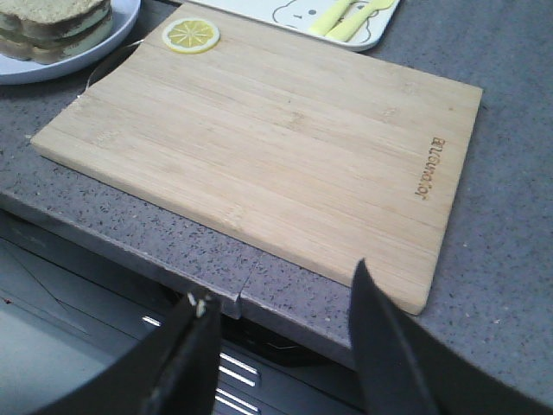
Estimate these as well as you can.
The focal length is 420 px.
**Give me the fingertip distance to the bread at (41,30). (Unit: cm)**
39.9 centimetres from the fingertips.

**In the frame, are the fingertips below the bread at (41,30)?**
Yes.

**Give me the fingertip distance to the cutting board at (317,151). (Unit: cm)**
24.5 centimetres from the fingertips.

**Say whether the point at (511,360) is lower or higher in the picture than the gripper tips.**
The point at (511,360) is lower in the picture.

